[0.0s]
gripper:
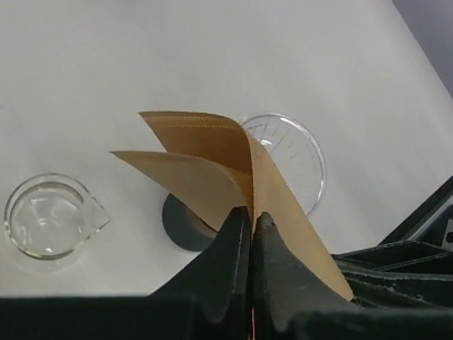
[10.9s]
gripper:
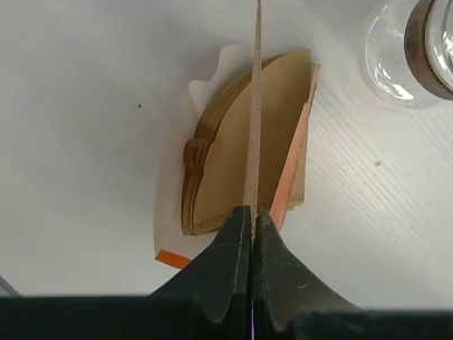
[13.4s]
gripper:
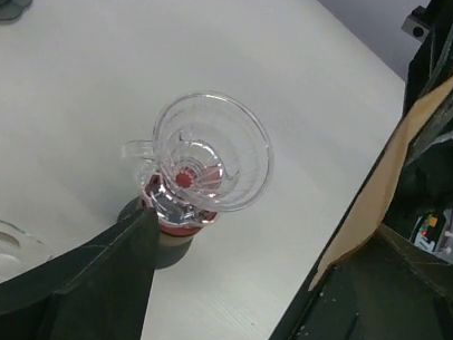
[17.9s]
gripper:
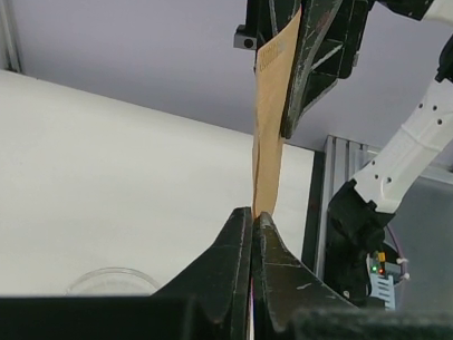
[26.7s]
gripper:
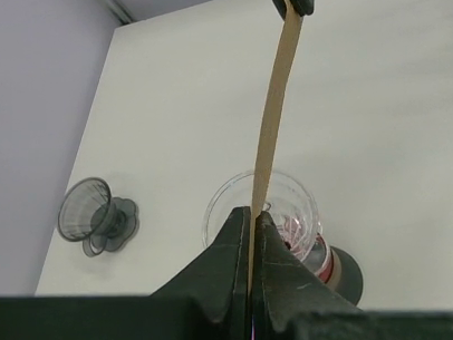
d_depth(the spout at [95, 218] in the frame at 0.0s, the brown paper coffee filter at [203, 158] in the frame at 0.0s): 22.4 cm.
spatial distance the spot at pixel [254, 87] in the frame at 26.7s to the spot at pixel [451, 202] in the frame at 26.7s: 36.4 cm.
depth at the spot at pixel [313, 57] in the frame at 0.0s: 70.8 cm.
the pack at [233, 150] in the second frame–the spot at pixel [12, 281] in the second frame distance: 24.6 cm.
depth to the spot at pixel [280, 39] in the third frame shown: 75.2 cm.
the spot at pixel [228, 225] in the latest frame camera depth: 12.8 cm.
